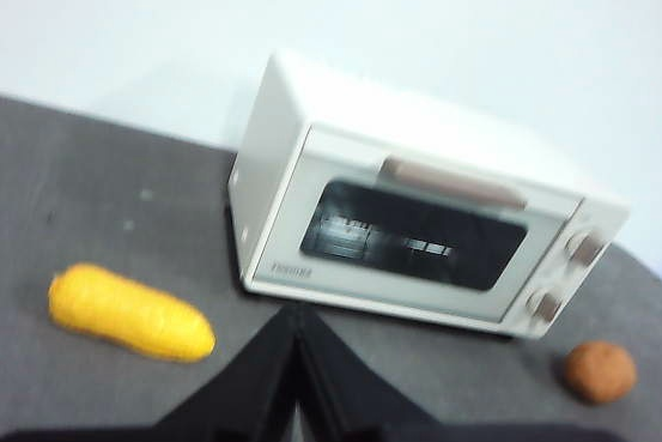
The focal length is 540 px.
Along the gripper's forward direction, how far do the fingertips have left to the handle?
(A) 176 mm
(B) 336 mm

B

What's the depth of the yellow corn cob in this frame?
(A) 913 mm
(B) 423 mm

B

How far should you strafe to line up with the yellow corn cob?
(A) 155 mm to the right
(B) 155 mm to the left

B

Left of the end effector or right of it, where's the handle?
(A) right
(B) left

A

